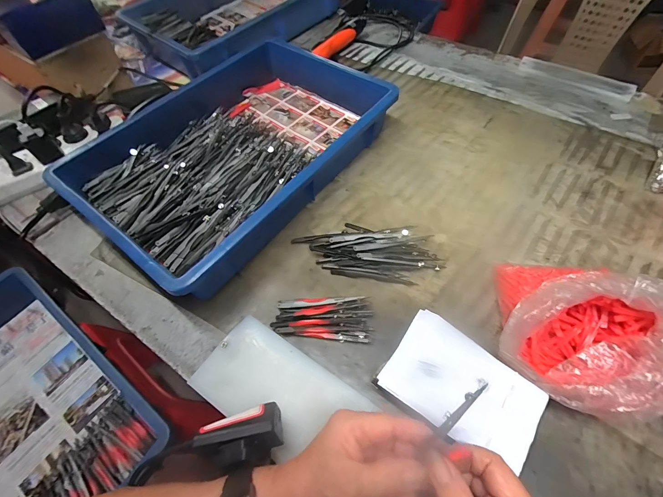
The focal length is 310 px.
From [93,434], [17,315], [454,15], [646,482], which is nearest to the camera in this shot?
[646,482]

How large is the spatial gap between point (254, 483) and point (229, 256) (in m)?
0.208

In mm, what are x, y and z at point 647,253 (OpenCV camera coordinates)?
(408, 6, 403)

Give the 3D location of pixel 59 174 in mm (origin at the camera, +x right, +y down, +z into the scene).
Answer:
(-352, -95, 402)

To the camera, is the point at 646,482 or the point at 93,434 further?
the point at 93,434

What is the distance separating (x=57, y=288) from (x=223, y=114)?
925 millimetres

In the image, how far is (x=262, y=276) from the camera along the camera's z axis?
1.310ft

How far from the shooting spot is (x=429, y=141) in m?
0.524

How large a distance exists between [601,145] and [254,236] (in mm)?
562

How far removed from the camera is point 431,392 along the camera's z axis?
0.285 metres

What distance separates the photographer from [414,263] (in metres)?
0.396

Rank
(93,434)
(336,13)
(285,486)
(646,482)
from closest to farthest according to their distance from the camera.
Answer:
1. (285,486)
2. (646,482)
3. (93,434)
4. (336,13)

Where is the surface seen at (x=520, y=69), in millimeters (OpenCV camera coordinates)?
(369, -350, 609)

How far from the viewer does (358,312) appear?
36.0 cm

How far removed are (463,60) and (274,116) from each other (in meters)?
0.408

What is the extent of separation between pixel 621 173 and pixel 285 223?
51.3 cm

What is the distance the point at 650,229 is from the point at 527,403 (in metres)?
0.335

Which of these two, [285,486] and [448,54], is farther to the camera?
[448,54]

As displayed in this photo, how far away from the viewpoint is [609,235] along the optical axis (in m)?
0.421

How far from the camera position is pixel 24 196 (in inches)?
18.55

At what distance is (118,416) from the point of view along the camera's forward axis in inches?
17.31

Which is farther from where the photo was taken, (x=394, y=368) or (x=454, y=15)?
(x=454, y=15)

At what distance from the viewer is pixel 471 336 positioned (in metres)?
0.355
